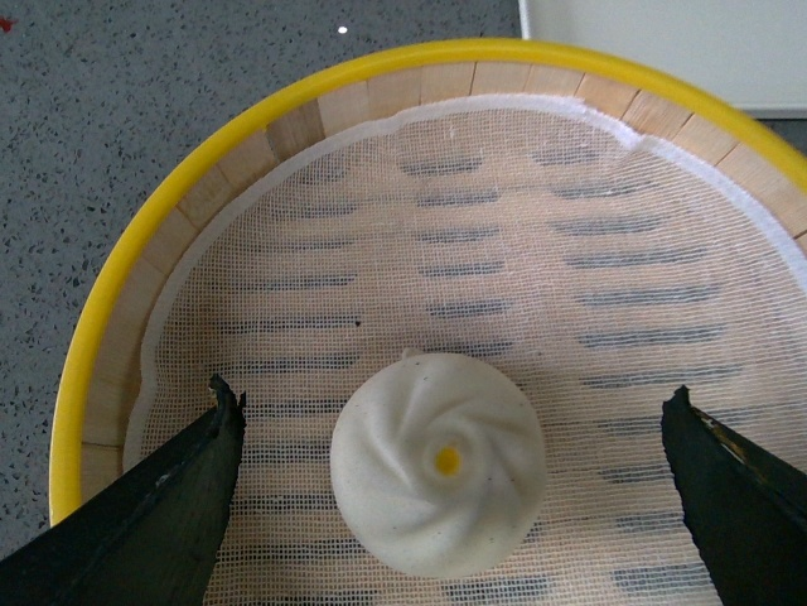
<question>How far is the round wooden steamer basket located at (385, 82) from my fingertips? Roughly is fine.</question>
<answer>Approximately 0.11 m.</answer>
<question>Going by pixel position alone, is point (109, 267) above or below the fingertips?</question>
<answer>Above.</answer>
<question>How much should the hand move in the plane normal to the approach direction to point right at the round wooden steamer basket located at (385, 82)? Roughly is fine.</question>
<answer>0.01 m left, 0.05 m up.</answer>
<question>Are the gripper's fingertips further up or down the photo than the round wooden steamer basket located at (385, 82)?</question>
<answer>Down.</answer>
